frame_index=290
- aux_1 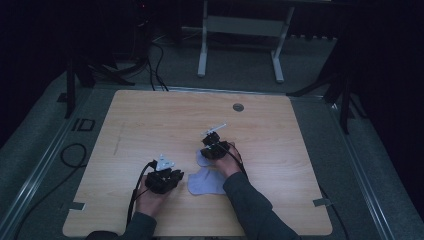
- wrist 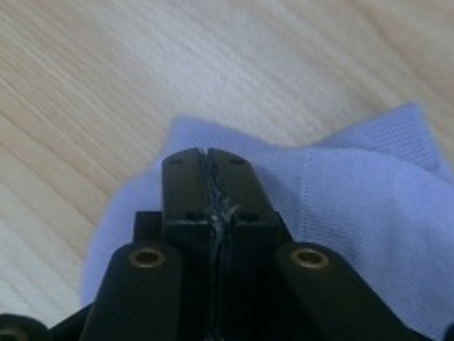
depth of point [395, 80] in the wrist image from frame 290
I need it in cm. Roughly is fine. From the lens, point [395, 80] in the wrist image from frame 290 is about 14 centimetres away.
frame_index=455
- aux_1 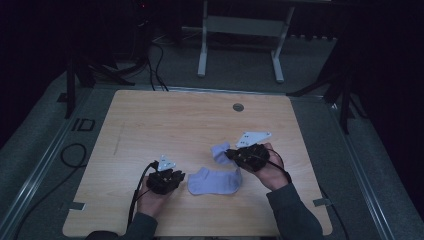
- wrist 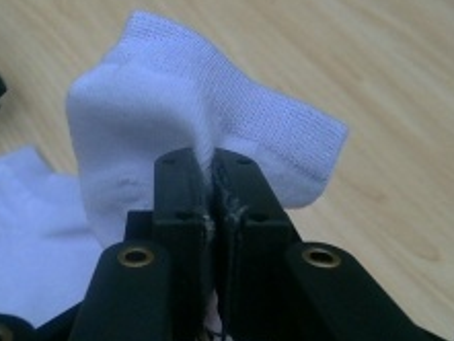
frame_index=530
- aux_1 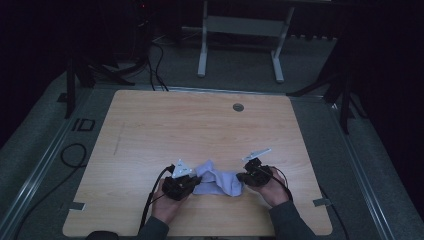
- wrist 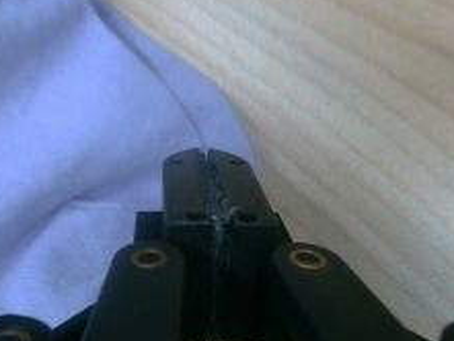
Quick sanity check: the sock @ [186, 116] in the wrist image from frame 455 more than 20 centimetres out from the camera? no
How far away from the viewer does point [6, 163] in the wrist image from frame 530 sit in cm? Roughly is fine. The range from the camera to point [6, 163] in the wrist image from frame 530 is 11 centimetres.
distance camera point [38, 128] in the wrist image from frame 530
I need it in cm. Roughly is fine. In camera coordinates, point [38, 128] in the wrist image from frame 530 has a depth of 12 centimetres.
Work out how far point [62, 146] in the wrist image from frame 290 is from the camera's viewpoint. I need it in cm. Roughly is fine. Point [62, 146] in the wrist image from frame 290 is at a depth of 13 centimetres.
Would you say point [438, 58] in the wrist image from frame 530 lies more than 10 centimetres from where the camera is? yes
